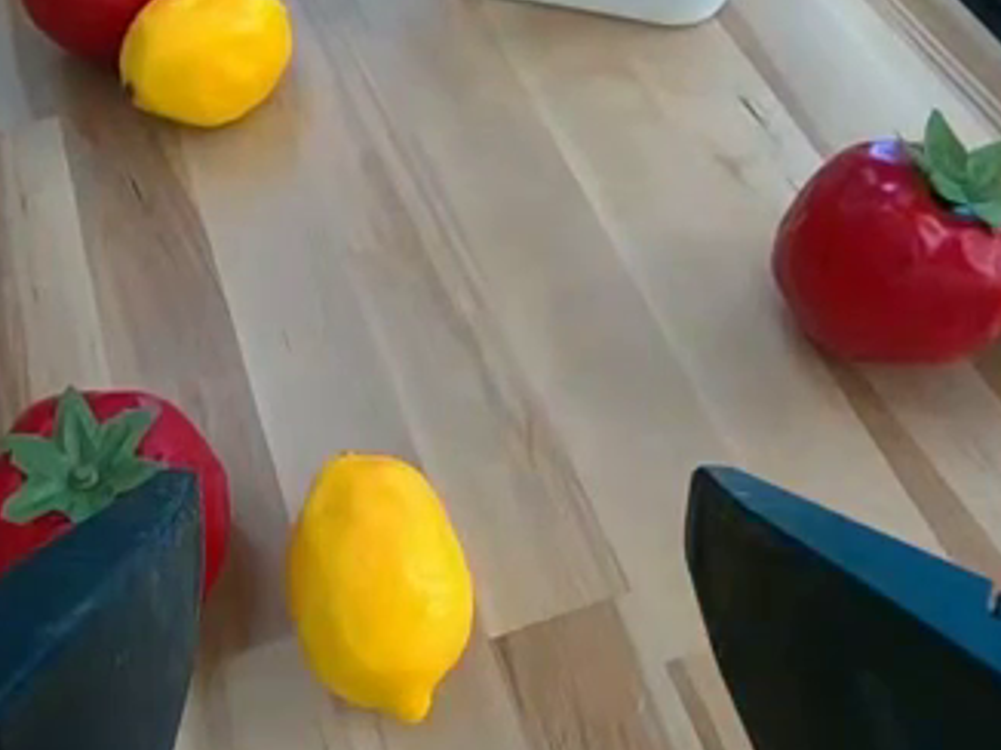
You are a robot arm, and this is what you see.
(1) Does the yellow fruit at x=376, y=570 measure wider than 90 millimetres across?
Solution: No
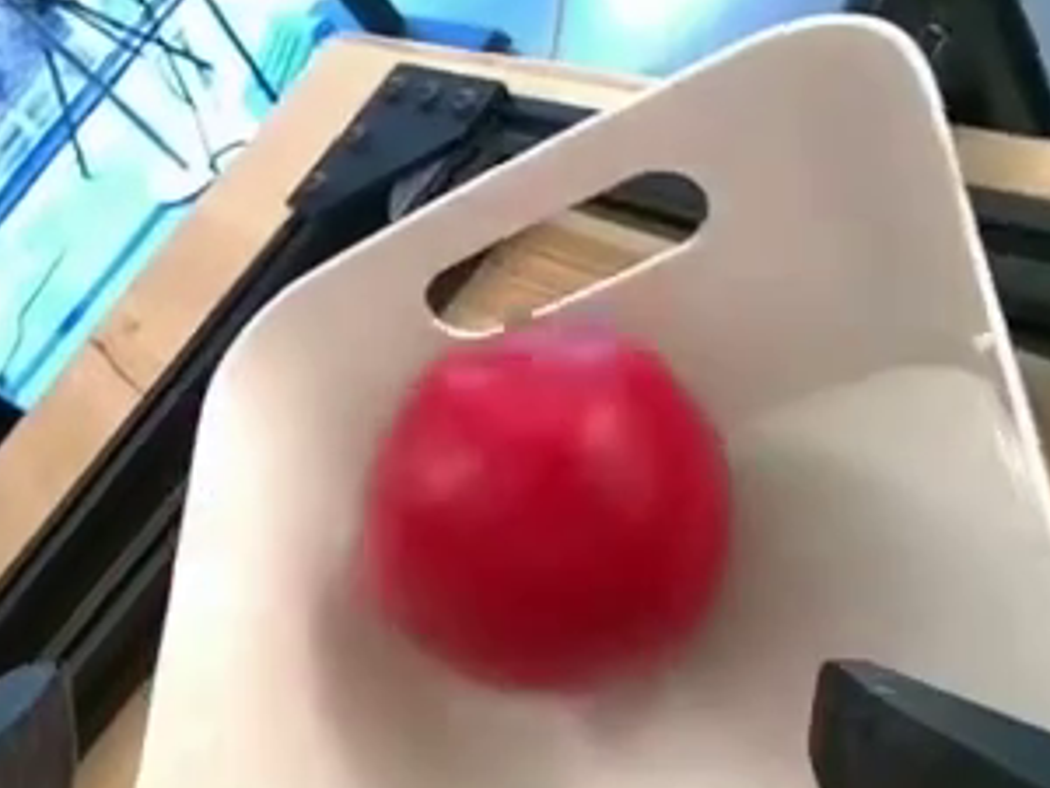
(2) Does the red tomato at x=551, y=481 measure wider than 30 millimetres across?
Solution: Yes
